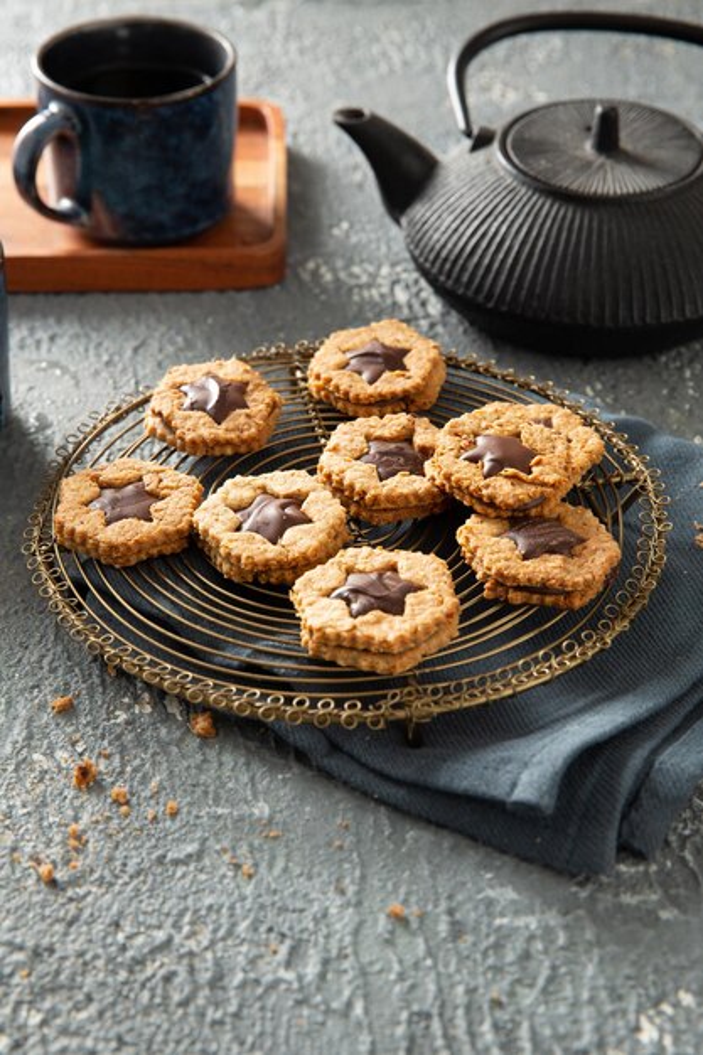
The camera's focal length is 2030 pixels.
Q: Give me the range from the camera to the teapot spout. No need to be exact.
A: 89 cm
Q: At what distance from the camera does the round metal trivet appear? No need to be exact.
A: 71 cm
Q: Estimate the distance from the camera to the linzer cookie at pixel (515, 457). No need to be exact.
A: 75 cm
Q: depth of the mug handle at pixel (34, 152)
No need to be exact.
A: 88 cm
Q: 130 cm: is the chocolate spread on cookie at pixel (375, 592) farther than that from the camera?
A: no
